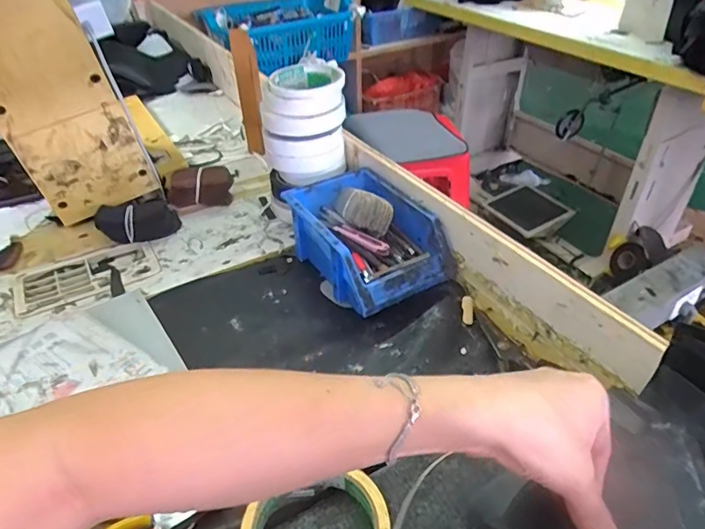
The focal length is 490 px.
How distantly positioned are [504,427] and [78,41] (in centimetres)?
56.6

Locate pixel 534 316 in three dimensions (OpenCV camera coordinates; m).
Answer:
(0.170, 0.048, 0.458)

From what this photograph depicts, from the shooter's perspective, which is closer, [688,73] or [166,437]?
[166,437]

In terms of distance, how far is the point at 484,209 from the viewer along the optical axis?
234.5 cm

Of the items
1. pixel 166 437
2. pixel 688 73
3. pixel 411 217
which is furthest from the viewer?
pixel 688 73

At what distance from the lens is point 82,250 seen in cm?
62.1

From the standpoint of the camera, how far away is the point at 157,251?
61.9cm

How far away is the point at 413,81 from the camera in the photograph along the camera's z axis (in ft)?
8.114

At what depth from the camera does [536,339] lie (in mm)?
463

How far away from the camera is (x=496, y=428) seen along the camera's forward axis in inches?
9.50

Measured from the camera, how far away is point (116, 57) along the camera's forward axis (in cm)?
100.4

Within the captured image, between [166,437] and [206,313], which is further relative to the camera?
[206,313]

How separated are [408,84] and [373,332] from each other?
2.218 m

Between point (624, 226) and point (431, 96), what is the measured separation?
127.3 cm

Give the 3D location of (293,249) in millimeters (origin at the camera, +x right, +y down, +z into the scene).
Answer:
(-73, -19, 616)

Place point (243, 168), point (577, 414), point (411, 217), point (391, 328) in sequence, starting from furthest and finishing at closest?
point (243, 168) > point (411, 217) > point (391, 328) > point (577, 414)

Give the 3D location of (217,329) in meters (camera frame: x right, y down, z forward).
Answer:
(-0.143, 0.069, 0.521)

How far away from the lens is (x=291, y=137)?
1.970 feet

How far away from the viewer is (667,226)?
1821 millimetres

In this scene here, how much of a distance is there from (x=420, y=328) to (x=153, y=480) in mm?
311

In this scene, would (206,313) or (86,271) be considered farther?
(86,271)

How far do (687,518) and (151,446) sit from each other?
297 mm

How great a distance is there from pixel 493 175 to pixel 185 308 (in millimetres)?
2464
